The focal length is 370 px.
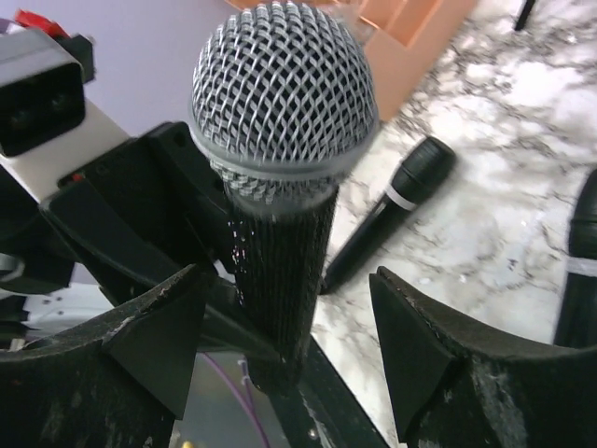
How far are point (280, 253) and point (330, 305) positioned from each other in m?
0.375

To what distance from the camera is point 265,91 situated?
77 mm

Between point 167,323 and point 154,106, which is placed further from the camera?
point 154,106

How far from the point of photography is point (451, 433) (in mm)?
72

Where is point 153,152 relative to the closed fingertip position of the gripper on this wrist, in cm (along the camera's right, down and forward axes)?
(-7.4, -6.0, 4.8)

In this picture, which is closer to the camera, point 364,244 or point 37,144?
point 37,144

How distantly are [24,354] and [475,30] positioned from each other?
0.472 meters

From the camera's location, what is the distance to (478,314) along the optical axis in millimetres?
313

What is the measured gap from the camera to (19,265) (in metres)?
0.255

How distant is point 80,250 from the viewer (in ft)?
0.545

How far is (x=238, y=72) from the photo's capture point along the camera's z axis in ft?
0.255

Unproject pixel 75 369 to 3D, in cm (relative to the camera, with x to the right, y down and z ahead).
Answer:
(-4.0, 2.5, 6.4)

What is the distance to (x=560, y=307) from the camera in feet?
0.782

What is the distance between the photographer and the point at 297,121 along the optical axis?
7.8cm

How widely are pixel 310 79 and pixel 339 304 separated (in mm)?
414

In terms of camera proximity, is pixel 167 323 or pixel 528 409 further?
pixel 167 323

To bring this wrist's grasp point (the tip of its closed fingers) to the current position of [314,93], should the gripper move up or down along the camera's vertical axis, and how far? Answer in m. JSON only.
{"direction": "up", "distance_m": 0.048}

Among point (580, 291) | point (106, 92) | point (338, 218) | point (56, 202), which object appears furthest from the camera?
point (106, 92)

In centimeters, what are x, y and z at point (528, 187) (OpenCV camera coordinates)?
(19.1, -3.3, 30.4)

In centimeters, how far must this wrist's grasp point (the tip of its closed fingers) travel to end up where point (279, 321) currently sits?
2.5

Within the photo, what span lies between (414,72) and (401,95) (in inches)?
1.19

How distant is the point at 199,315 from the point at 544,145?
310 mm

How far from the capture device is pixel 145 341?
9.2cm

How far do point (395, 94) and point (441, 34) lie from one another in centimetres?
8.1

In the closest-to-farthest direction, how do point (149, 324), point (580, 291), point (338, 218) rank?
point (149, 324), point (580, 291), point (338, 218)

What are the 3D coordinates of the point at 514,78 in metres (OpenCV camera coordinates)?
(0.201, -0.139, 0.341)

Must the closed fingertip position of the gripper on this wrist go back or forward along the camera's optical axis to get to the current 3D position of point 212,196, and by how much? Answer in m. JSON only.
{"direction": "forward", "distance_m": 0.047}
